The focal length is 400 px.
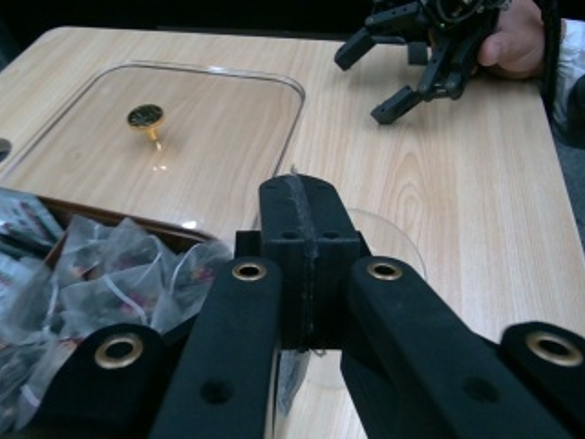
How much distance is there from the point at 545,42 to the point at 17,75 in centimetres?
56.6

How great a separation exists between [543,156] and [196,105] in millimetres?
324

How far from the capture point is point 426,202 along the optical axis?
0.321 meters

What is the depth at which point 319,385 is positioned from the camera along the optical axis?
0.236 metres

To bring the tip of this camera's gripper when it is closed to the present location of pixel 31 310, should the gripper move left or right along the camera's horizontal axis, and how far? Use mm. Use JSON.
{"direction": "left", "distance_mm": 137}

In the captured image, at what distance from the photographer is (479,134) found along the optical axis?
1.206 feet

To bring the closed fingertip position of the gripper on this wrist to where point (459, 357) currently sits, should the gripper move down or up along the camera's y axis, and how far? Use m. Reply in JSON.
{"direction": "down", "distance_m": 0.024}

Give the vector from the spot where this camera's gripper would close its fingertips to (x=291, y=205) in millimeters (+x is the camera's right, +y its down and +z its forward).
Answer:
(2, 1, -3)

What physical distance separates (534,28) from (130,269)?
39.3 centimetres

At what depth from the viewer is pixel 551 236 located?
0.980 feet

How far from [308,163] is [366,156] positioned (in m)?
0.052

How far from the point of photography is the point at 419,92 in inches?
13.64

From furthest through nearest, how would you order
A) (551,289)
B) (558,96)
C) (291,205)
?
(558,96) > (551,289) > (291,205)

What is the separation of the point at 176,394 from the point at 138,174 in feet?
1.073

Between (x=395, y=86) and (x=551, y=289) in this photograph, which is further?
(x=395, y=86)

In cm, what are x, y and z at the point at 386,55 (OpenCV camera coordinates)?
(10.5, -18.4, 45.3)

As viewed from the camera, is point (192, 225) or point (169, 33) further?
point (169, 33)

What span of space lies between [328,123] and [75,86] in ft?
0.958

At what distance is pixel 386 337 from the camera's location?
2.52 inches

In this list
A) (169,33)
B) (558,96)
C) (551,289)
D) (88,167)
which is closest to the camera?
(551,289)

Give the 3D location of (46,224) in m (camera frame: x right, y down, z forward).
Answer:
(-0.164, 0.003, 0.254)

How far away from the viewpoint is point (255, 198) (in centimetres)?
32.7

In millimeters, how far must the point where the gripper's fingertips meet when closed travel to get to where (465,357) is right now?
62

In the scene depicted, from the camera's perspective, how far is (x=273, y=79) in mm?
429

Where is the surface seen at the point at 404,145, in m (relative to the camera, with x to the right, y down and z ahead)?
(0.100, -0.066, 0.362)

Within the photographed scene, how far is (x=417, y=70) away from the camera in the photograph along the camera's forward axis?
43.2cm
